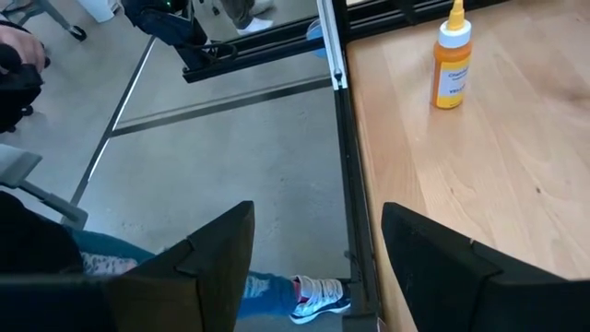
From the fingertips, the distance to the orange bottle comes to 262 millimetres.
